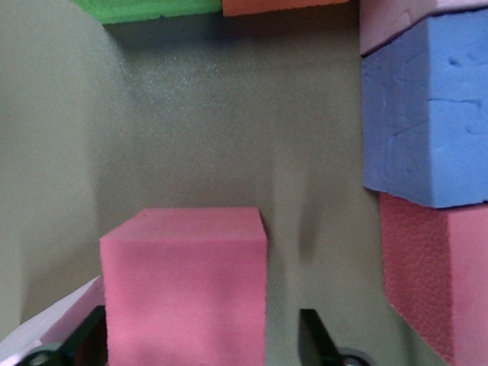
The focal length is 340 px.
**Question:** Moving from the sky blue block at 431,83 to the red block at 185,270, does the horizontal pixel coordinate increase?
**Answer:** no

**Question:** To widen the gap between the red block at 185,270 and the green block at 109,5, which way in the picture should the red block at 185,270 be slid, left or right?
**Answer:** right

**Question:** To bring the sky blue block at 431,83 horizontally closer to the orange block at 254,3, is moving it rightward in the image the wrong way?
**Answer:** yes

